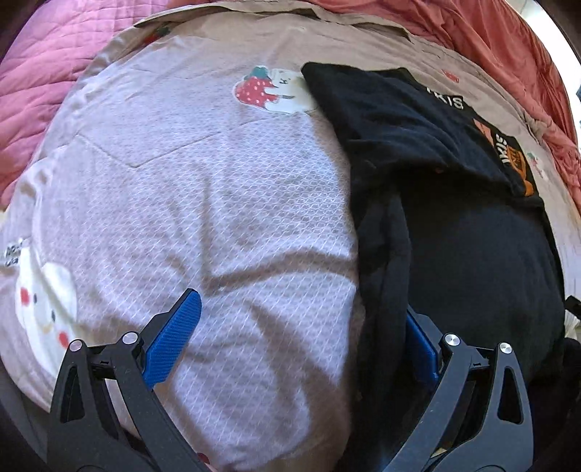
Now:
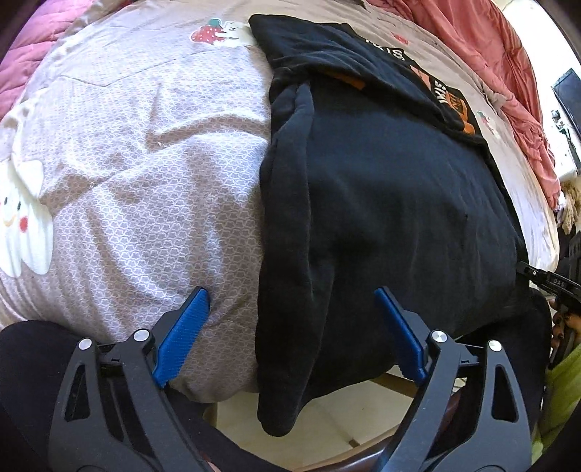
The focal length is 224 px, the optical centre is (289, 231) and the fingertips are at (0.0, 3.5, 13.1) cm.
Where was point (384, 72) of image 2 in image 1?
[463, 149]
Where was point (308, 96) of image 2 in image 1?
[404, 220]
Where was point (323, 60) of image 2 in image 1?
[412, 152]
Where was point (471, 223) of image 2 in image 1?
[529, 318]
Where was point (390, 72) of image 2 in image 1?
[467, 146]
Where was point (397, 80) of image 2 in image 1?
[474, 157]
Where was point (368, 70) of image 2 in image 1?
[454, 158]
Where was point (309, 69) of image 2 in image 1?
[399, 167]
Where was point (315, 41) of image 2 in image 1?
[387, 108]
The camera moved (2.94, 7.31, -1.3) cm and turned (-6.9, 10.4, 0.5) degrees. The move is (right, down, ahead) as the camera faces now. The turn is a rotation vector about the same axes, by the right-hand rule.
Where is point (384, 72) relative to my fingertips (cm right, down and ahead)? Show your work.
Match in image 1: (463, 149)
Lens distortion: too large to triangulate
Depth: about 17.8 cm
Right of the camera: about 10.0 cm
Down from the camera: about -17.1 cm
From the fingertips = (right, down, depth) - fingertips = (10.0, -17.1, 17.8) - (0.0, 3.5, 13.1) = (10.0, -20.6, 4.7) cm
Between the fingers? no
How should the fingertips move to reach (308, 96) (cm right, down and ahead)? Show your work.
Match in image 1: (404, 220)
Lens distortion: too large to triangulate
Depth: about 13.8 cm
Right of the camera: about 1.3 cm
Down from the camera: about -9.6 cm
From the fingertips = (right, down, depth) - fingertips = (1.3, -9.6, 13.8) - (0.0, 3.5, 13.1) = (1.3, -13.1, 0.7) cm
Between the fingers? no
